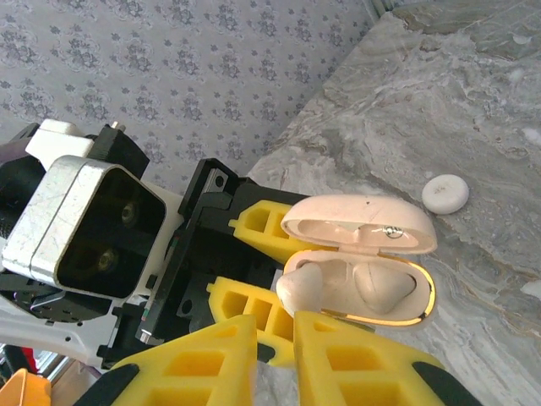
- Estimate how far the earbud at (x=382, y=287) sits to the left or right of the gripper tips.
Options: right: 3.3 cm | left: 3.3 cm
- right: 3.3 cm
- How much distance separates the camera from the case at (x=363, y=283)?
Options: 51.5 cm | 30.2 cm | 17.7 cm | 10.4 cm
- 10.4 cm
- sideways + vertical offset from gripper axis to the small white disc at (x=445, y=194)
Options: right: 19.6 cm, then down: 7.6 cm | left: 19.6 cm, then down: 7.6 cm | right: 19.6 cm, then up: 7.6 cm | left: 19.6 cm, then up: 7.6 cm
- right: 19.6 cm, then down: 7.6 cm
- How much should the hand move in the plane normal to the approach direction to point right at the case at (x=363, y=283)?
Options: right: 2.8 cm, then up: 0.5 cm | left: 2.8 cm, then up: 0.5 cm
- right: 2.8 cm, then up: 0.5 cm
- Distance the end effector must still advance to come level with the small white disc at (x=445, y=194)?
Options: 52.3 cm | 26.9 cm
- 26.9 cm
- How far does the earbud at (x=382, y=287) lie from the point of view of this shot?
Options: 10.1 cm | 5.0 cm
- 10.1 cm
